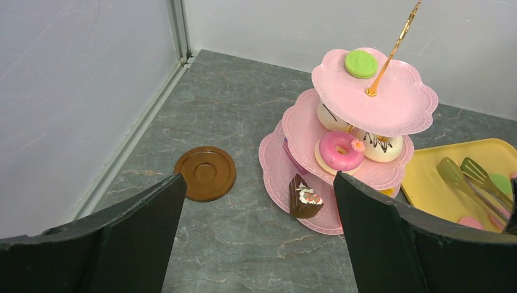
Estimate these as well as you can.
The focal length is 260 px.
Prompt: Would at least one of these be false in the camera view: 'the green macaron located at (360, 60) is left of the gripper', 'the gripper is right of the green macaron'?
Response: Yes.

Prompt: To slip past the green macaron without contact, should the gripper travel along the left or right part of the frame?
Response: Left.

